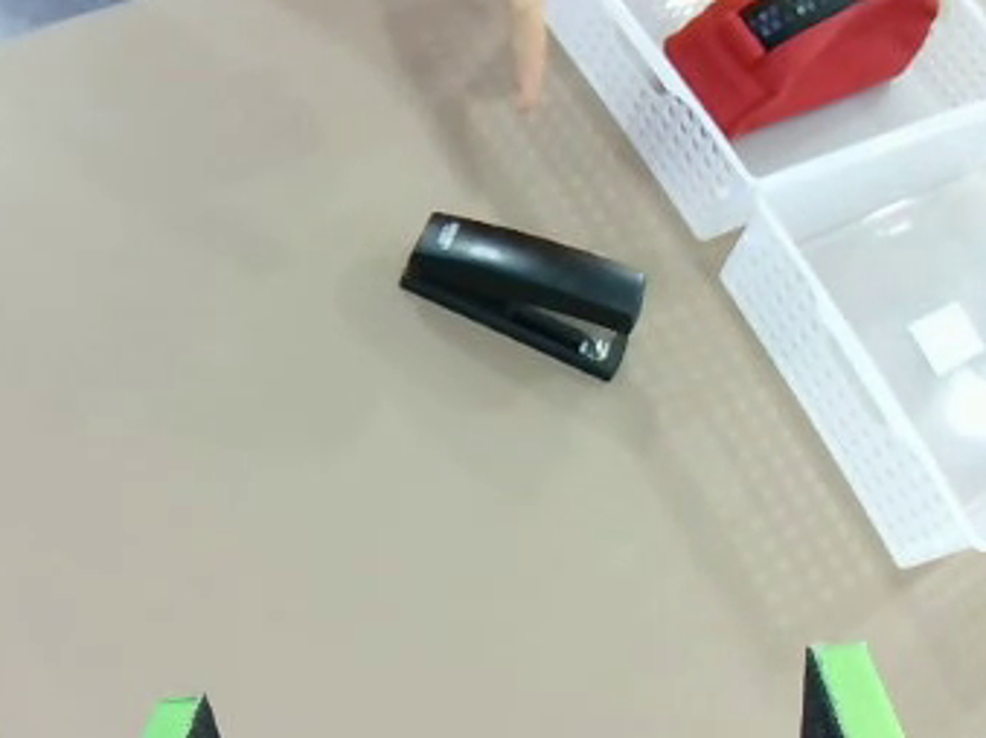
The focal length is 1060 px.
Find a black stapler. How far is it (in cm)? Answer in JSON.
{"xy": [524, 294], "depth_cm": 50.0}
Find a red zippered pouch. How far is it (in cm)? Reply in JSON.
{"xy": [804, 39], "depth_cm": 53.8}
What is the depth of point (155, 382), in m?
0.491
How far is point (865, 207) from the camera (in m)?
0.603
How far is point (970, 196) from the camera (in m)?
0.644
